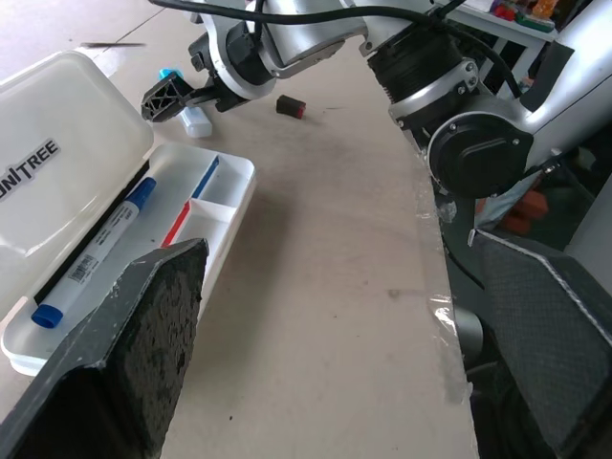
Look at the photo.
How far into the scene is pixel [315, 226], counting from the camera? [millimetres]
Its depth is about 302 mm.
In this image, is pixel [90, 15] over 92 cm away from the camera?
No.
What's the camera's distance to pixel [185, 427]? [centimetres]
18.1 cm or so.
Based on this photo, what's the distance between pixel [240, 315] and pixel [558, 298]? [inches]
That's roughly 7.5 in.
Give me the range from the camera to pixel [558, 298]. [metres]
I'd say 0.067 m.
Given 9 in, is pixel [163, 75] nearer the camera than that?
No.
